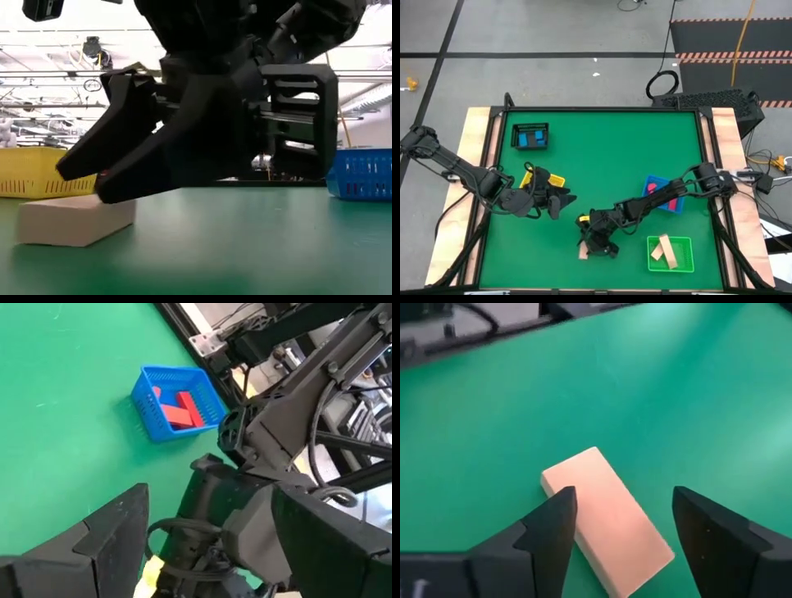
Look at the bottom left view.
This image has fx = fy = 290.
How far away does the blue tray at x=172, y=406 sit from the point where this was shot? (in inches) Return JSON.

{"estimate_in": 18.3}

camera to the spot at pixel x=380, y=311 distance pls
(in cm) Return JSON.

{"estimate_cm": 27.7}

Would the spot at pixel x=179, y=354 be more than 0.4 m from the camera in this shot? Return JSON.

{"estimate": true}

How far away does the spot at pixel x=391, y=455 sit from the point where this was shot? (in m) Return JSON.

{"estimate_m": 0.526}

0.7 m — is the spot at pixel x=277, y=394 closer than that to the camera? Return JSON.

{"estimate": true}

